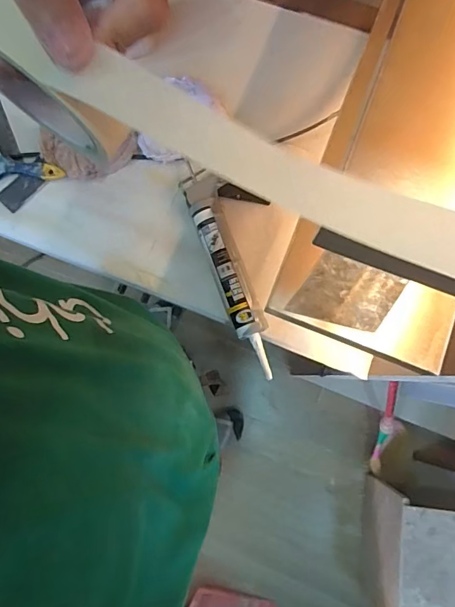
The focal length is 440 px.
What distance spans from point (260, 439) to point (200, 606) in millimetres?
491

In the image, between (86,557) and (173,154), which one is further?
(173,154)

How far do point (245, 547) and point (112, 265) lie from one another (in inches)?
42.11

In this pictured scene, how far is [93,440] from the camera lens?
0.308 meters

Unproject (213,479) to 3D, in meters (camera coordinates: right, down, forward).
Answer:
(-0.017, 0.209, 0.547)

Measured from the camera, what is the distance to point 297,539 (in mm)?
1417

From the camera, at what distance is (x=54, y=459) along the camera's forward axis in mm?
264

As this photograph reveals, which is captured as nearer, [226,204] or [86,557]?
[86,557]

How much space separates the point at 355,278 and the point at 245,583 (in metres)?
1.218

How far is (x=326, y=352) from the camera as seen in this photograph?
71.4cm

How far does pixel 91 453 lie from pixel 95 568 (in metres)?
0.066

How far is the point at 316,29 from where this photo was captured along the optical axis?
80.4cm

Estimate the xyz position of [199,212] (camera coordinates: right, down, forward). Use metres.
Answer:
(-0.045, -0.148, 0.706)

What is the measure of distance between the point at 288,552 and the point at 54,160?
1.294m

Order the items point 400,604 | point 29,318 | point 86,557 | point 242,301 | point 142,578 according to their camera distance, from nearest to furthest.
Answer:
point 86,557, point 142,578, point 29,318, point 242,301, point 400,604

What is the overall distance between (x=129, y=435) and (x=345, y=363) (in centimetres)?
44.2

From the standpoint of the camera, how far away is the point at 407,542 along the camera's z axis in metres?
1.148

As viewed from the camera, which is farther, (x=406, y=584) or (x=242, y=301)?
(x=406, y=584)

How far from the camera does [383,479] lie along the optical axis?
1.438 metres

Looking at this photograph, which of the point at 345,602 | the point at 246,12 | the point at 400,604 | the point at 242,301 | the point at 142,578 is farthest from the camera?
the point at 345,602

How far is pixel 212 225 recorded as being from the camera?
2.309ft

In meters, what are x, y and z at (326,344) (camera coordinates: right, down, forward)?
(0.155, 0.063, 0.707)

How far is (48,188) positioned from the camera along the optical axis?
0.727m
